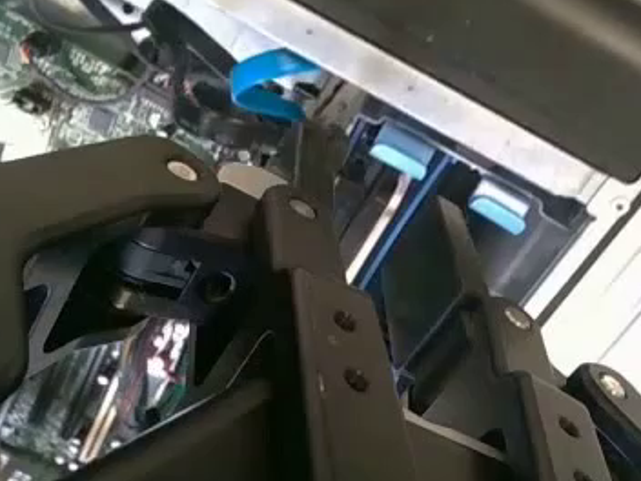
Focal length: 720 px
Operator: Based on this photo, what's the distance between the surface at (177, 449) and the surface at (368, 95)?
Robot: 5.5 inches
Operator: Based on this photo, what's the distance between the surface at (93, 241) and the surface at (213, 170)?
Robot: 1.4 inches
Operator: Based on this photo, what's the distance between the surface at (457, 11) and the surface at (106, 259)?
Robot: 4.1 inches
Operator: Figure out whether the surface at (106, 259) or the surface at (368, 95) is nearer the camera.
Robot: The surface at (106, 259)
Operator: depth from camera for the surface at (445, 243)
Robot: 5.8 inches
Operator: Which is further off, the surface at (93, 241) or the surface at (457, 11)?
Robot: The surface at (457, 11)
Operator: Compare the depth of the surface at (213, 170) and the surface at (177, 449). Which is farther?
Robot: The surface at (213, 170)
